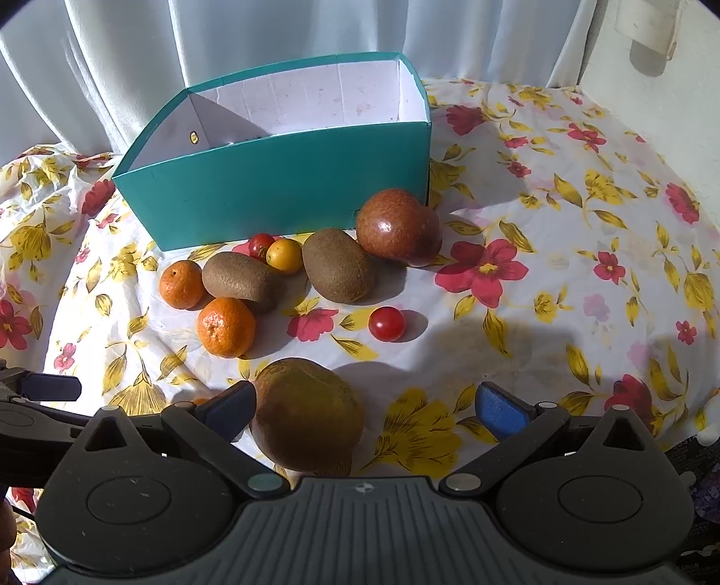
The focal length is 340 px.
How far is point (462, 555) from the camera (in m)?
0.04
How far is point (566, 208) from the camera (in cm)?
31.0
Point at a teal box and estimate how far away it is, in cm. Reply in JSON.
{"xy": [288, 147], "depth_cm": 22.5}
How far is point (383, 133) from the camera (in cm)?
22.0
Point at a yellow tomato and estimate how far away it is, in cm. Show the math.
Pixel: (283, 257)
Edges: (266, 256), (301, 256)
Span in the image = 301 − 266 = 35 px
Actual span ≈ 2.9 cm
Depth = focal length × actual span / span in the image = 340 × 2.9 / 35 = 28.2 cm
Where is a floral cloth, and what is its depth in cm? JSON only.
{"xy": [571, 283], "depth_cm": 26.3}
